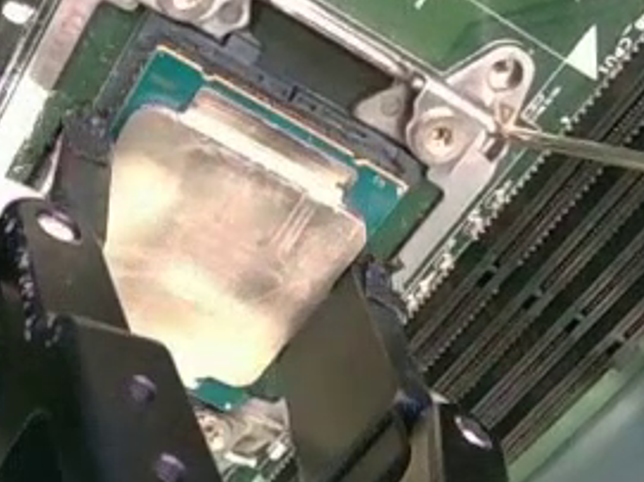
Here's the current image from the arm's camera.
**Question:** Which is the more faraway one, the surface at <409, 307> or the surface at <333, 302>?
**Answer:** the surface at <409, 307>

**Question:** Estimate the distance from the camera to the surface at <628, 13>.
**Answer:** 156 mm

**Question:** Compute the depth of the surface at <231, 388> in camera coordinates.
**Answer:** 167 mm

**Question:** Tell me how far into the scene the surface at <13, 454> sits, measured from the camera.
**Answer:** 88 mm

